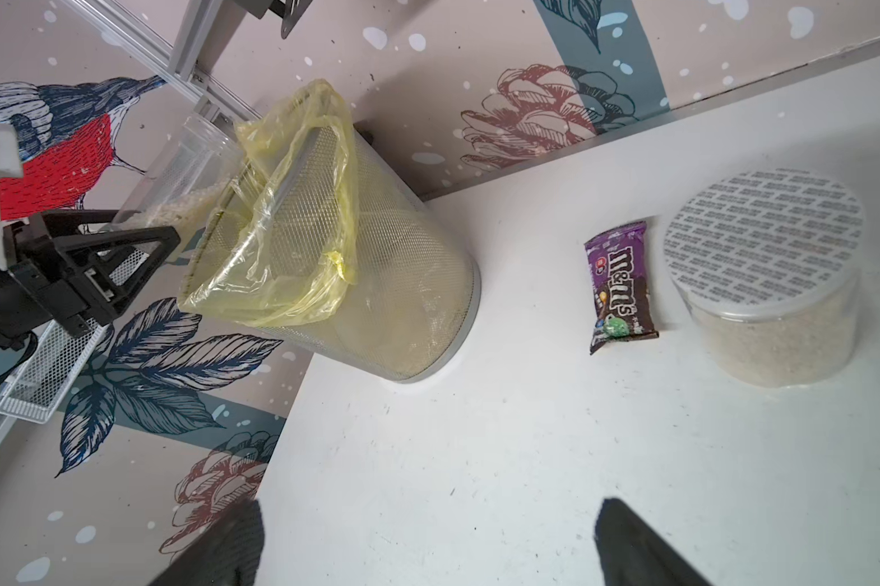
**Suppose the arm on whichever side of the frame is closer handles the dotted silver lid. Is that the left-side arm?
A) no
B) yes**
A

**If you faced the camera, which of your ears, left or right, would be nearer to the dotted silver lid?
A) right
B) left**
B

**To set a sponge in the opposite half of the image from the purple-brown candy packet at <620, 289>, should the robot put it in the left or right half?
A) right
B) left**
B

**To stretch a string straight from the camera to one object, which needs the longer string, the dotted silver lid or the purple-brown candy packet at <620, 289>?
A) the dotted silver lid
B) the purple-brown candy packet**
B

